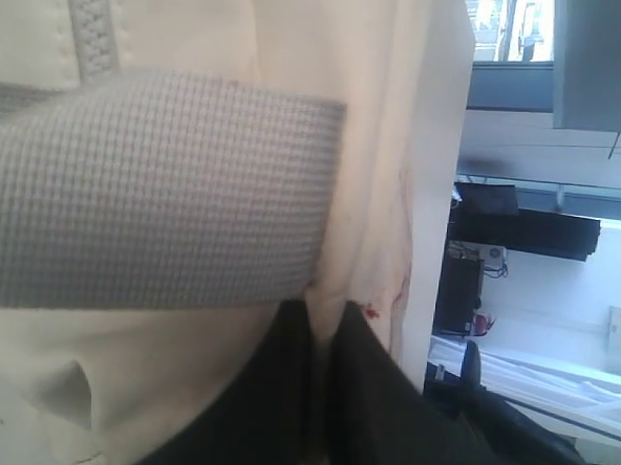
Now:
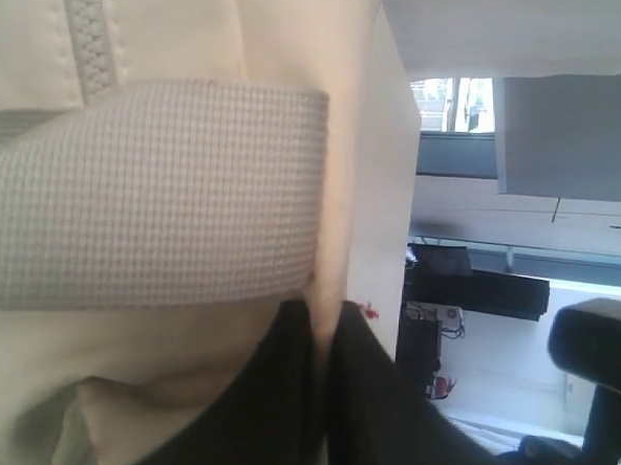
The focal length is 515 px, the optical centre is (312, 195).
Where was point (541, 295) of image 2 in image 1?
[591, 235]
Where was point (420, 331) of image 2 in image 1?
[461, 270]
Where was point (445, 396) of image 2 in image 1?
[484, 333]
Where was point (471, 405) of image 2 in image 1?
[509, 343]
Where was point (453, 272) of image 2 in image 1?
[498, 211]
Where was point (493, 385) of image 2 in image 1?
[534, 324]
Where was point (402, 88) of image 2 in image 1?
[455, 6]
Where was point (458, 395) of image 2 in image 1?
[497, 332]
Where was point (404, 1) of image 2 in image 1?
out of view
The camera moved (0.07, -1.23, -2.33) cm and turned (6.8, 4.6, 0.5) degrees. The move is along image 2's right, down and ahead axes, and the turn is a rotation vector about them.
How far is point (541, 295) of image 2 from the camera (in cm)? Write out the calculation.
Match in image 1: (591, 235)
Lens distortion: small
Corrected for the turn = (591, 235) rotated by (-6.8, -4.6, -0.5) degrees = (544, 292)
Shift in x = 544 - 541 = 3 px, too small to triangulate
Depth by eye ≈ 238.9 cm
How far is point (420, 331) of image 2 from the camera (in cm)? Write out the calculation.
Match in image 1: (461, 270)
Lens distortion: small
Corrected for the turn = (461, 270) rotated by (-6.8, -4.6, -0.5) degrees = (421, 331)
Shift in x = 421 - 420 = 1 px, too small to triangulate
Depth by eye ≈ 235.7 cm
